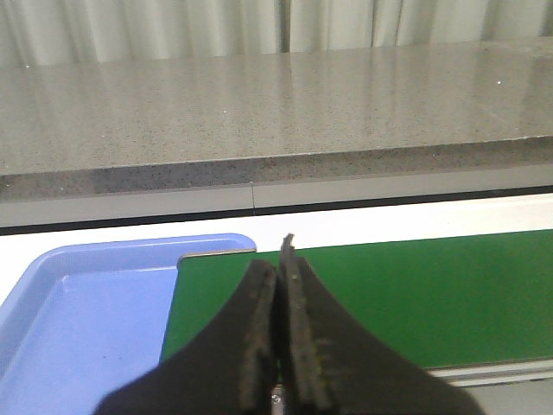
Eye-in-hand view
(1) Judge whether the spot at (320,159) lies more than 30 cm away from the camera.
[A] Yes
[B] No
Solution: A
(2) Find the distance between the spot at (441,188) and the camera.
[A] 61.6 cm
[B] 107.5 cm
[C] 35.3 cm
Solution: A
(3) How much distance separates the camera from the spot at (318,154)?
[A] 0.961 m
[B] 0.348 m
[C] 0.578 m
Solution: C
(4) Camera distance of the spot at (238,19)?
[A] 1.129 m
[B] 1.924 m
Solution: A
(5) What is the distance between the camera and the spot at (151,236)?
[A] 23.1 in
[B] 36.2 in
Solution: A
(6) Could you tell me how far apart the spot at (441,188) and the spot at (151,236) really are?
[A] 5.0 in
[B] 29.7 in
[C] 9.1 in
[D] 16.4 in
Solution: D
